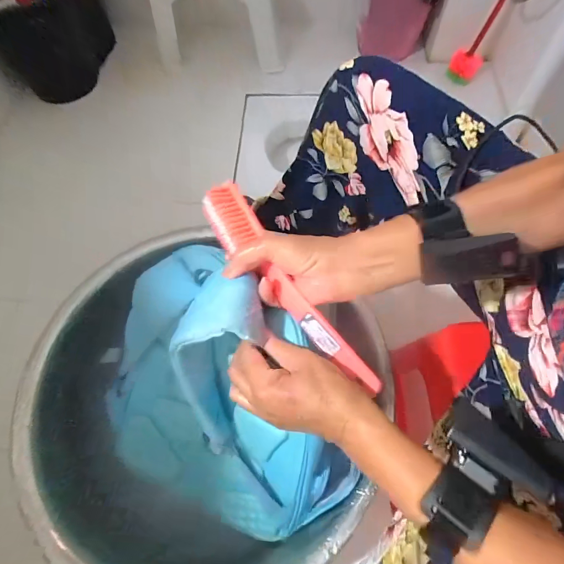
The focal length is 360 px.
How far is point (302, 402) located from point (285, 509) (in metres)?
0.29

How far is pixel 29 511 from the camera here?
477 mm

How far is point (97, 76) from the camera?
1.26 meters

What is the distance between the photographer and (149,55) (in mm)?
1292

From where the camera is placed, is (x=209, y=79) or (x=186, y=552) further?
(x=209, y=79)

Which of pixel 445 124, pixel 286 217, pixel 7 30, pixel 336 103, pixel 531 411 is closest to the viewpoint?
pixel 531 411

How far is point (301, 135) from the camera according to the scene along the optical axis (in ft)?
3.51

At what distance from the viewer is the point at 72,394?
0.57m

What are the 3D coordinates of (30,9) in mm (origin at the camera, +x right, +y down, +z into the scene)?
(-695, -751, 981)

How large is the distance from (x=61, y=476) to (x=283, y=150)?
3.176 ft

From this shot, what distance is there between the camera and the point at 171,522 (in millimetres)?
510

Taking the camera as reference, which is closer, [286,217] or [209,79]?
[286,217]

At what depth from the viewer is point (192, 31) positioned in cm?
128.5

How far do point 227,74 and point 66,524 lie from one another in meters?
1.63

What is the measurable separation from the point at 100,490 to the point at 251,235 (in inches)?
18.03

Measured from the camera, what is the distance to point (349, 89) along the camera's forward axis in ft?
1.44

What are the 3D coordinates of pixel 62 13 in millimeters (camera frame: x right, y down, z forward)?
(-630, -769, 1019)

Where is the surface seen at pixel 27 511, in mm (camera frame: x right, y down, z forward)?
(-341, 308, 477)

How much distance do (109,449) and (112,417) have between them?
47 millimetres

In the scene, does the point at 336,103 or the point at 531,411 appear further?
the point at 336,103

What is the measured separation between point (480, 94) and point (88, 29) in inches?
52.21

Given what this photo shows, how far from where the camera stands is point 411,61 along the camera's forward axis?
3.966 ft

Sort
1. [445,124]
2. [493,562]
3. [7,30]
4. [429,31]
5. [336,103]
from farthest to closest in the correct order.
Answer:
[429,31] → [7,30] → [336,103] → [445,124] → [493,562]
